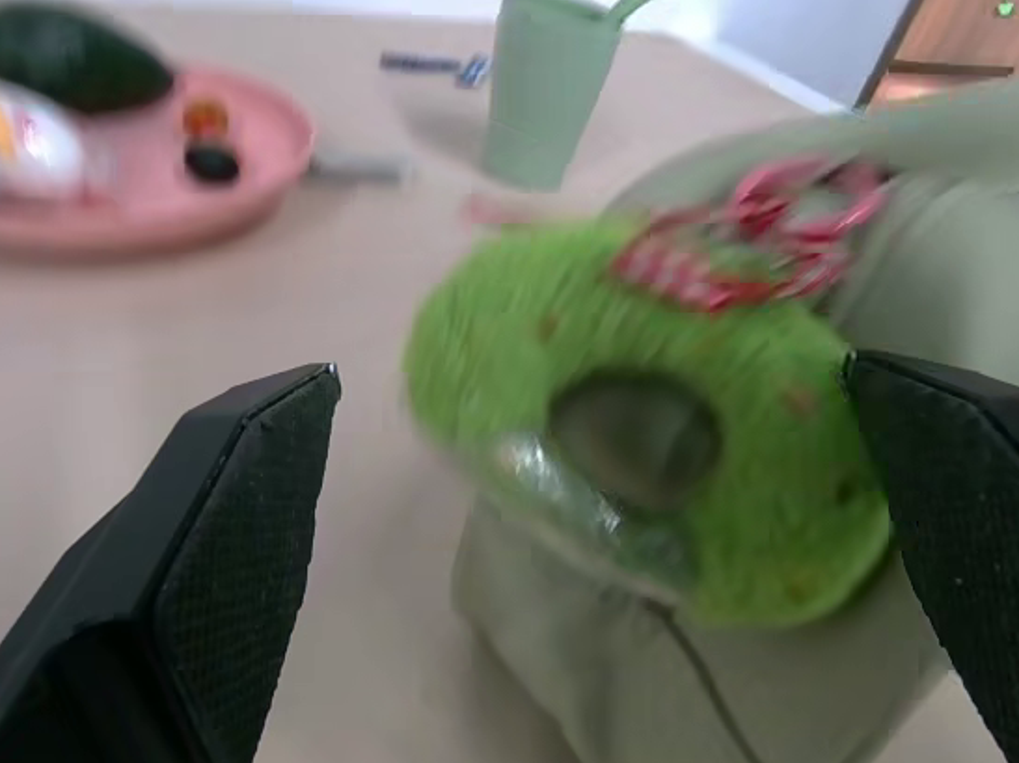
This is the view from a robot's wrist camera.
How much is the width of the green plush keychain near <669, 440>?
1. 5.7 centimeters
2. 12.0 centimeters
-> 1
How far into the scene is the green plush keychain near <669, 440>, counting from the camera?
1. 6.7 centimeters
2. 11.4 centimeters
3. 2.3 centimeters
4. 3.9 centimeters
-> 2
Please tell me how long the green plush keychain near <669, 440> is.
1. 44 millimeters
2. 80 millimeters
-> 2
